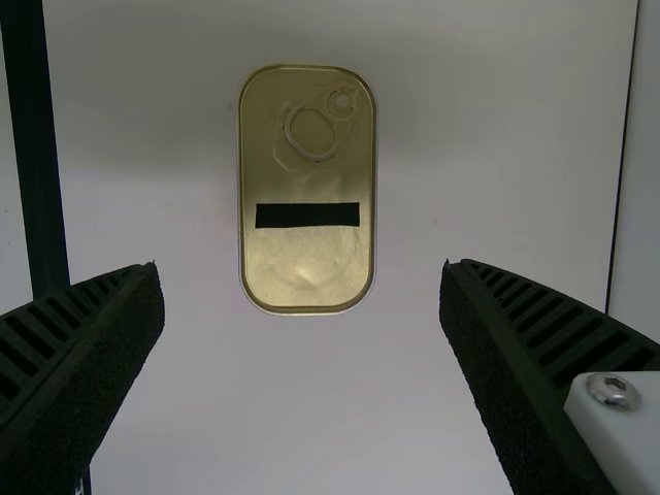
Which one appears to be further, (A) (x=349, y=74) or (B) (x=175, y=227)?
(B) (x=175, y=227)

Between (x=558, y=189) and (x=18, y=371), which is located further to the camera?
(x=558, y=189)

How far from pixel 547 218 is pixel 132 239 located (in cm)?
22.6

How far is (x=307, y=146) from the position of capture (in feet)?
0.534

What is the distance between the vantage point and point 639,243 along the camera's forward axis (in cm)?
22.0

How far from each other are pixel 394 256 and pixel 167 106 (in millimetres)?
139

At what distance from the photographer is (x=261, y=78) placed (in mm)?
158

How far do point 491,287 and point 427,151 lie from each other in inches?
5.18

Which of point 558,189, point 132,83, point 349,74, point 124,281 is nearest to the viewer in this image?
point 124,281

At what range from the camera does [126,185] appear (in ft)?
0.657

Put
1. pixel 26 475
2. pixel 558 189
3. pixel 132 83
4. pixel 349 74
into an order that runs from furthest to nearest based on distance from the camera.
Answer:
pixel 558 189
pixel 132 83
pixel 349 74
pixel 26 475

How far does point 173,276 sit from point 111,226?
3.9 centimetres

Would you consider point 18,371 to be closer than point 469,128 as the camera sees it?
Yes

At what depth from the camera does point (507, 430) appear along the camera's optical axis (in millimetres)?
74

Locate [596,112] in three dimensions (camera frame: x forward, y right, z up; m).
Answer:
(0.224, 0.148, 0.075)

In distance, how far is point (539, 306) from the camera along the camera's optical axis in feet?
0.287

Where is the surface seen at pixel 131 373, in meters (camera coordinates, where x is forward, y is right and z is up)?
(0.095, -0.047, -0.030)

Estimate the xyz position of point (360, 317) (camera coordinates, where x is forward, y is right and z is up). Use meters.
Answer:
(0.224, 0.016, -0.039)

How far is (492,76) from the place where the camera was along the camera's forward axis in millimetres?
214

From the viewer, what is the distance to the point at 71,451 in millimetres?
70

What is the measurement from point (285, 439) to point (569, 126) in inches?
9.36

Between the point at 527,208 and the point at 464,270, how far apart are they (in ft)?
0.472

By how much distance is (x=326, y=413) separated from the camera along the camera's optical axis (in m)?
0.230
